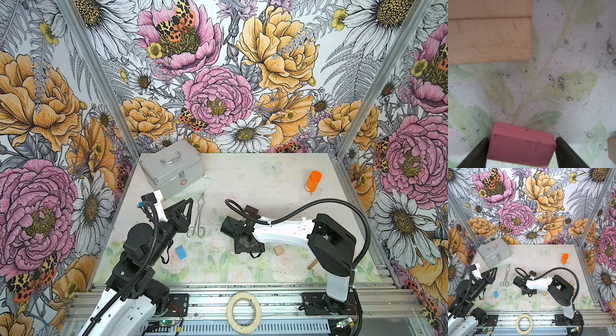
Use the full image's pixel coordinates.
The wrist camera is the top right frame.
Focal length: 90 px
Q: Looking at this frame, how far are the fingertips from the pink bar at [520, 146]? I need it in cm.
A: 1.1 cm
